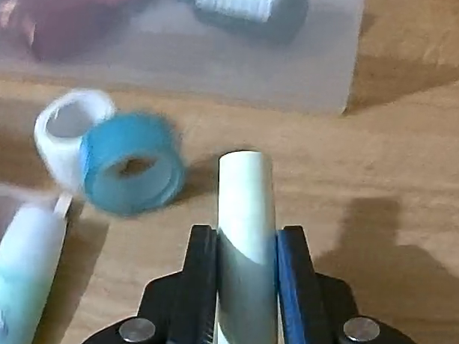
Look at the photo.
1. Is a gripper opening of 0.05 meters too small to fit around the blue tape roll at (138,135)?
Nope
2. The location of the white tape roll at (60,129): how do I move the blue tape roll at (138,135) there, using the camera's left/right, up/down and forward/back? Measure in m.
left 0.042, up 0.002, forward 0.028
